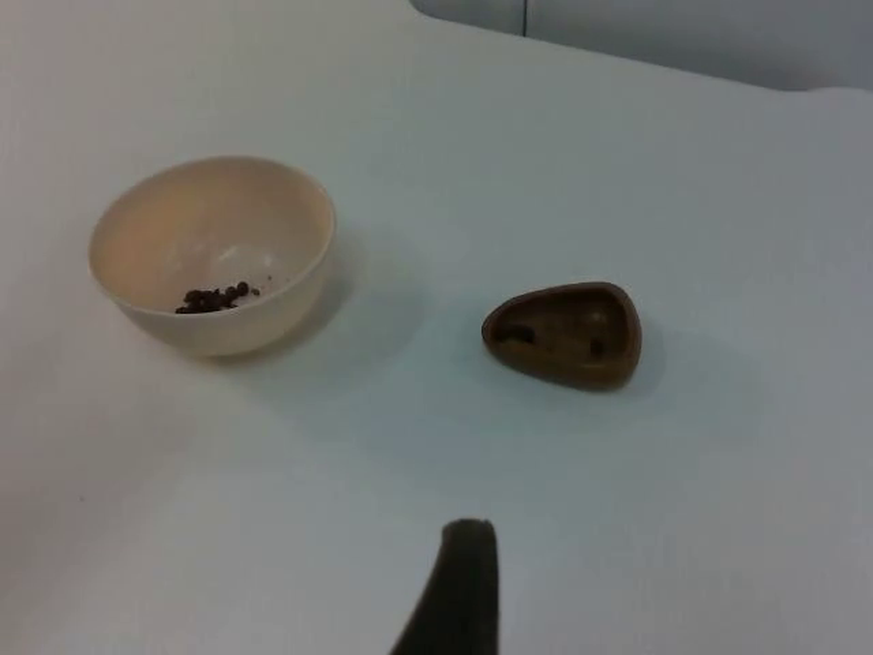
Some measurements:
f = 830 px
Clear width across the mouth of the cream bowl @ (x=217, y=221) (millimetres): 137
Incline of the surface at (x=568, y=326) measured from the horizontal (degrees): 37
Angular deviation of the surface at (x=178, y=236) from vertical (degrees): 21
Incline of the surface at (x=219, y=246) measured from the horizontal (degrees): 55
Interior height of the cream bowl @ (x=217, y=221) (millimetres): 66
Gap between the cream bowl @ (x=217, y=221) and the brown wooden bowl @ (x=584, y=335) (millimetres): 94
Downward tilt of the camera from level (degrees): 47
